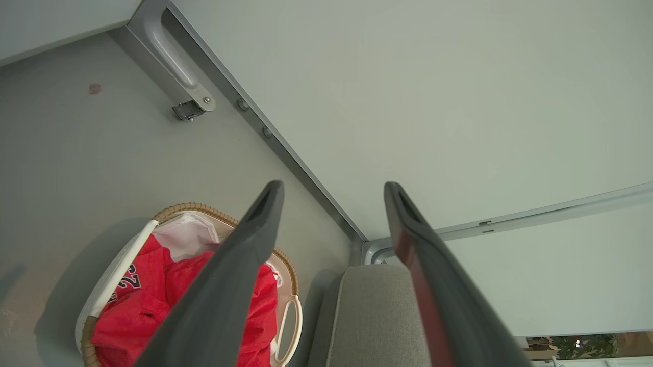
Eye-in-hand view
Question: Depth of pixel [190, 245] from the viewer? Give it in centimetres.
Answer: 40.4 centimetres.

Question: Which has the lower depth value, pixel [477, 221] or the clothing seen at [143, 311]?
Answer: The clothing seen at [143, 311].

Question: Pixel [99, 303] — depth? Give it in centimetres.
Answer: 23.4 centimetres.

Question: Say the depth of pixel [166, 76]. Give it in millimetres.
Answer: 525 millimetres.

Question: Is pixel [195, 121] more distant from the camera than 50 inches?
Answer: No.

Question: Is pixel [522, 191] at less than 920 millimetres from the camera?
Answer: Yes.

